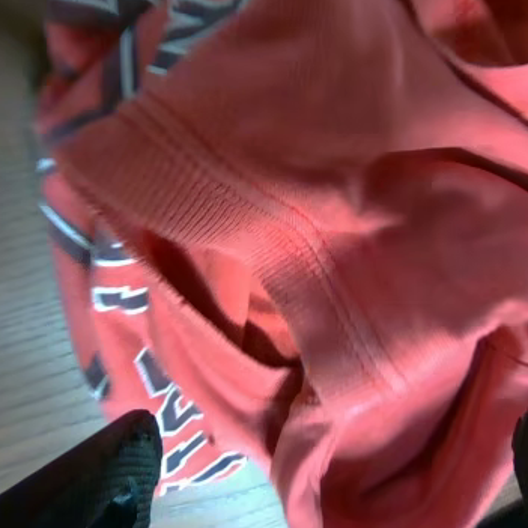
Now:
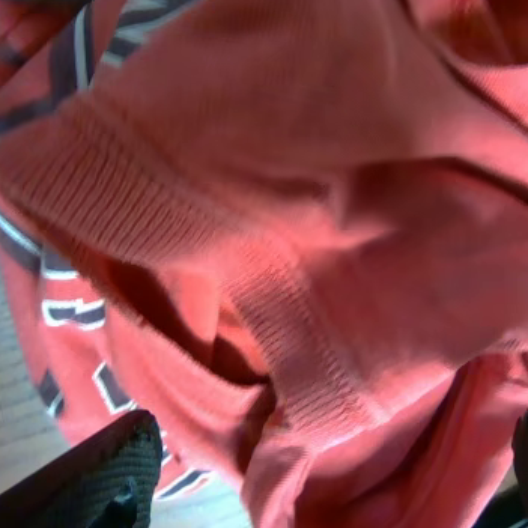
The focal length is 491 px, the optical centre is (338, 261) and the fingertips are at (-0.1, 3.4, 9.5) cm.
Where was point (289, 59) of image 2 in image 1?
[310, 64]
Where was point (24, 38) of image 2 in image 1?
[78, 57]
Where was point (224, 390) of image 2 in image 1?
[255, 369]
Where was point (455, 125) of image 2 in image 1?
[459, 120]
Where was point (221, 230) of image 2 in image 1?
[253, 213]
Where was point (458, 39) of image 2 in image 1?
[461, 43]
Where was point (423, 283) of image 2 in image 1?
[434, 264]
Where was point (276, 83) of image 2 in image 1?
[299, 85]
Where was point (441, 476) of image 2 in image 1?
[460, 459]
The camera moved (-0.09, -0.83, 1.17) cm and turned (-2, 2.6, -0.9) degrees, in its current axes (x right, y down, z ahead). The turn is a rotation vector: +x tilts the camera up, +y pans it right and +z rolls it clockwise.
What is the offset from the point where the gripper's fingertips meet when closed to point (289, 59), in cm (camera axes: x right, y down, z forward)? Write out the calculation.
Same point in image 1: (310, 64)
Lens distortion: small
Without the rotation = (310, 64) rotated by (2, -2.6, 0.9) degrees = (290, 42)
Shift in y = 42 − 59 = -17 px
Pixels from centre = 42 − 261 = -219 px
Depth = (focal length × move down − pixels from centre × move ahead) / shift = (491 × (-0.83) − (-219) × 1.17) / (-17) = (-407.53 − (-256.23)) / (-17) = -151.3 / (-17) = 8.9 cm
Right of the camera = (x − centre x) × depth / focal length = (289 − 338) × 8.9 / 491 = -0.9 cm
Down from the camera = (y − centre y) × depth / focal length = (59 − 261) × 8.9 / 491 = -3.7 cm
From the fingertips = (right, down, depth) − fingertips = (-0.9, -3.7, 8.9) − (-0.1, 3.4, 9.5) = (-0.8, -7.1, -0.6) cm
Between the fingers? no
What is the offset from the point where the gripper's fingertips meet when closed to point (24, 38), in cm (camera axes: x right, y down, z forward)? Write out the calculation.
Same point in image 1: (78, 57)
Lens distortion: small
Without the rotation = (78, 57) rotated by (2, -2.6, 0.9) degrees = (48, 27)
Shift in x = 48 − 24 = 24 px
Pixels from centre = 48 − 338 = -290 px
Depth = (focal length × move right − pixels from centre × move ahead) / shift = (491 × (-0.09) − (-290) × 1.17) / 24 = (-44.19 − (-339.3)) / 24 = 295.11 / 24 = 12.3 cm
Right of the camera ≈ -8.0 cm
Down from the camera ≈ -5.7 cm
From the fingertips = (right, down, depth) − fingertips = (-8.0, -5.7, 12.3) − (-0.1, 3.4, 9.5) = (-7.9, -9.1, 2.8) cm
Between the fingers? no
